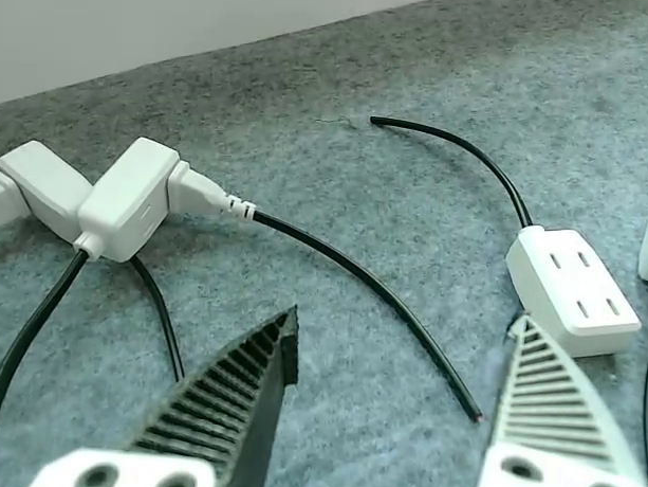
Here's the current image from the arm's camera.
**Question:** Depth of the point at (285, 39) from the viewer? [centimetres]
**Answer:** The depth is 36cm.

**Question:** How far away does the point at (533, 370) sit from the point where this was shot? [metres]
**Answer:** Around 0.10m.

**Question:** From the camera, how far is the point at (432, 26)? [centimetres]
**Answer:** Its depth is about 38cm.

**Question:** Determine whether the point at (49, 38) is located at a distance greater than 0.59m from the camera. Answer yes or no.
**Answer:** no

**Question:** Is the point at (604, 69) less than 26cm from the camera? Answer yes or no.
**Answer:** no

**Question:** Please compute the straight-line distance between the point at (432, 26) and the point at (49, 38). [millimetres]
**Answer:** My estimate is 272mm.

